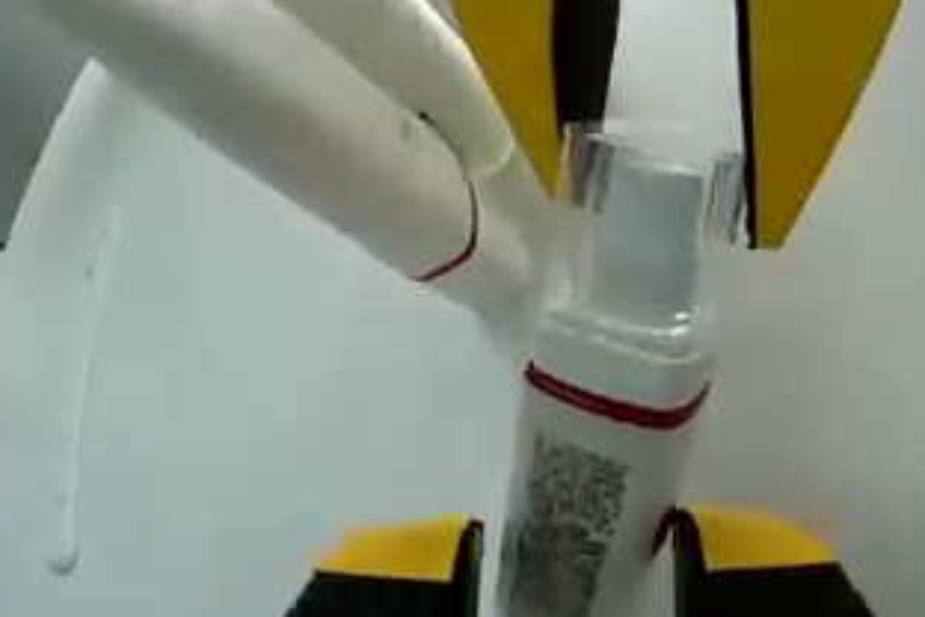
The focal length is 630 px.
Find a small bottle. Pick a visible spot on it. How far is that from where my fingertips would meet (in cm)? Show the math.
Where the fingertips would meet: pixel (532, 469), depth ≈ 12.4 cm
Small bottle: pixel (615, 390), depth ≈ 9.2 cm
Forward = object depth − fingertip depth = 9.2 − 12.4 = -3.2 cm
Right of the fingertips ≈ 1.3 cm
Down from the fingertips ≈ -2.6 cm
Distance = √(forward² + right² + down²) = √((-3.2)² + 1.3² + (-2.6)²) = 4.3 cm
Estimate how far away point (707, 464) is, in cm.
14.4
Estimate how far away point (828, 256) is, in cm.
15.3
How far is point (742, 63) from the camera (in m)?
0.079
